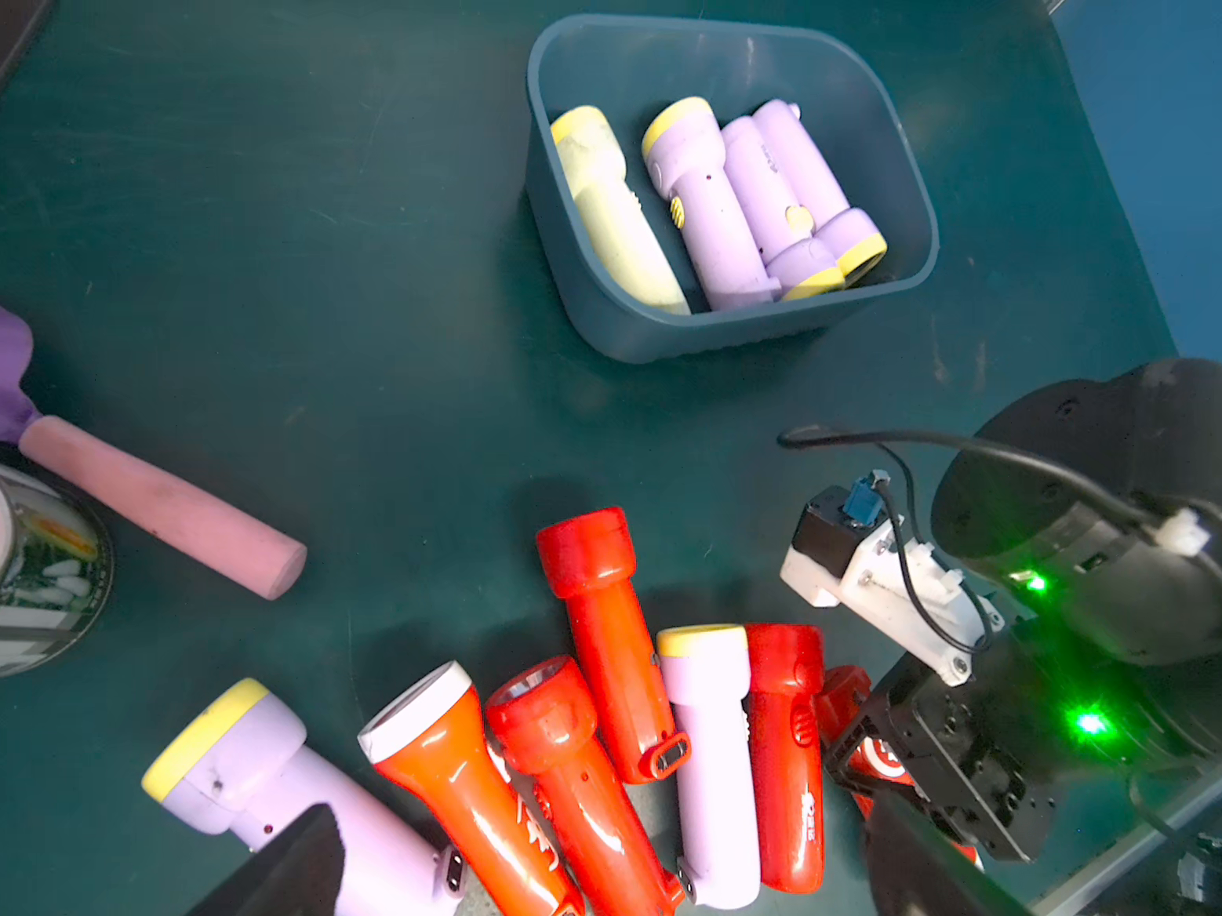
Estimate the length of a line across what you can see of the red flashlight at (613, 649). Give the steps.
Physical size ≈ 3.4 cm
Endpoints: (579, 659), (650, 639)
Size in the image = √((650 - 579)² + (659 - 639)²) = 74 px
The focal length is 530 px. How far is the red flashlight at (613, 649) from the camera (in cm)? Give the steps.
Distance = focal length · physical size / size in the image = 530 · 3.4 / 74 = 24.4 cm
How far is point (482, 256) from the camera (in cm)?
29.6
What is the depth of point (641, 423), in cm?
30.8
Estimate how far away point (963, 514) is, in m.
0.174
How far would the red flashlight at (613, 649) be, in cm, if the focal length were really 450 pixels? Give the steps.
Distance = focal length · physical size / size in the image = 450 · 3.4 / 74 = 20.7 cm
